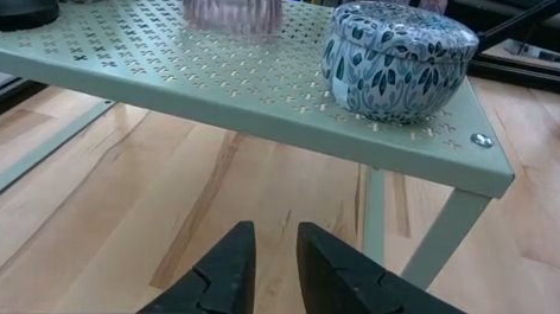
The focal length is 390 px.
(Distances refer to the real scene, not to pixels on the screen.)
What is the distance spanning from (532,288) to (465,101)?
155mm

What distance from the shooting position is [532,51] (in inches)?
25.79

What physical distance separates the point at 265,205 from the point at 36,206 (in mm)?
164

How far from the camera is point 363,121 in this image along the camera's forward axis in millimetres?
157

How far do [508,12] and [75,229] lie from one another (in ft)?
2.425

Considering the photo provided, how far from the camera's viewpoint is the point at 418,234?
289 millimetres

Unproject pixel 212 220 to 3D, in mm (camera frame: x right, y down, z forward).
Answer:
(-48, 45, 268)

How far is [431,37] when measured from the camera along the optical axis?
0.458 feet

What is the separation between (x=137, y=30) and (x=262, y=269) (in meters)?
0.161

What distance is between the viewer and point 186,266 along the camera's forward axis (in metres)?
0.234

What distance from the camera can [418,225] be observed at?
0.297m

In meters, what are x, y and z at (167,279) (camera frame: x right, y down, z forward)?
(-0.068, 0.074, 0.224)

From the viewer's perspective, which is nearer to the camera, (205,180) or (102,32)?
(102,32)

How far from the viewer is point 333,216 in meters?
0.289

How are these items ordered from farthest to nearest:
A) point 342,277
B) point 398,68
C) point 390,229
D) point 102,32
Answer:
1. point 390,229
2. point 102,32
3. point 398,68
4. point 342,277

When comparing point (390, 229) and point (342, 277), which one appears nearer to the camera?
point (342, 277)

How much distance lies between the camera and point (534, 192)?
0.355 metres

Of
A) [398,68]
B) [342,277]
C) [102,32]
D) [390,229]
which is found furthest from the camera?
[390,229]

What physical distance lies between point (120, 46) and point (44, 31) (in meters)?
0.046

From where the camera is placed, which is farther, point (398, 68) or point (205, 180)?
point (205, 180)

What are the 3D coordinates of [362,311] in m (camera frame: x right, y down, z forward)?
(0.013, 0.025, 0.063)

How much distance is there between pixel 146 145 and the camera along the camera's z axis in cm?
32.5
